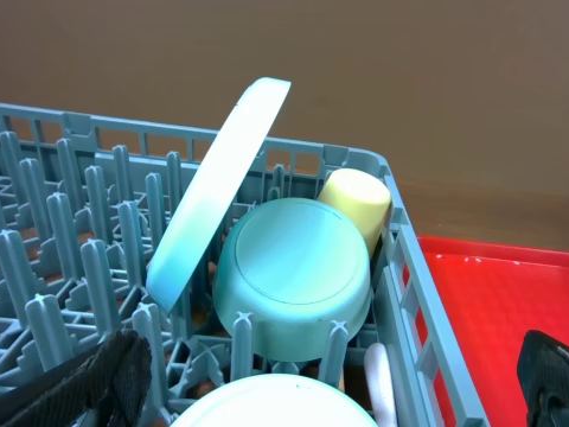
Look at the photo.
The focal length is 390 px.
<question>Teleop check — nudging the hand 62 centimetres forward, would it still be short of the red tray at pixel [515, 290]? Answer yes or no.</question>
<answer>No.</answer>
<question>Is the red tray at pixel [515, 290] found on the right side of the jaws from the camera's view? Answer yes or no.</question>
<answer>Yes.</answer>
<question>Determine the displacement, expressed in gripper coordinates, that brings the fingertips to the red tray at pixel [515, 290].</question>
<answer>Right 19.3 centimetres, down 18.2 centimetres, forward 26.3 centimetres.</answer>
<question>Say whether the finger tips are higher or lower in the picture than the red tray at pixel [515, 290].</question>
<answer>Lower.</answer>
